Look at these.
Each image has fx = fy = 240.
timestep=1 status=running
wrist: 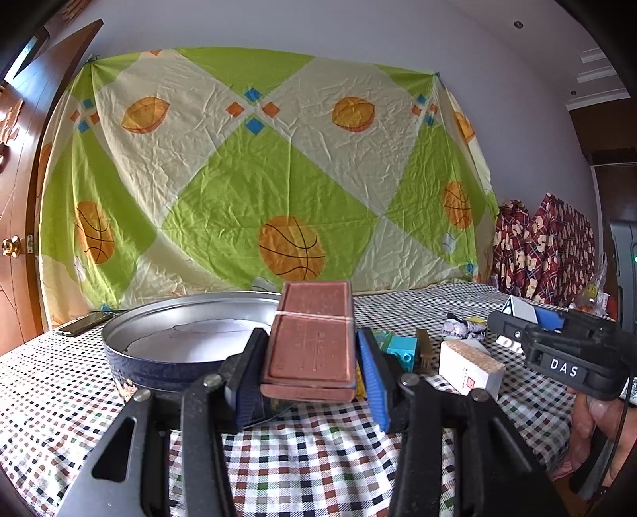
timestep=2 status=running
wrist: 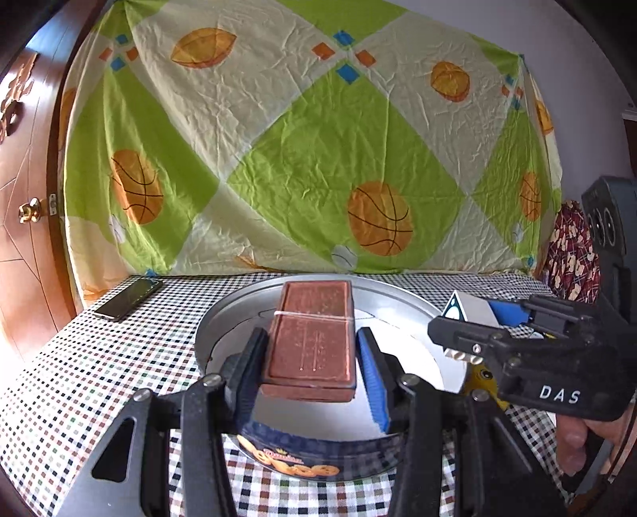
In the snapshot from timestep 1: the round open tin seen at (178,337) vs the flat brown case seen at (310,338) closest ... the flat brown case
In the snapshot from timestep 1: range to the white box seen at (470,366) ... 6.9 in
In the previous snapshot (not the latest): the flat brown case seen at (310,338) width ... 1.6 in
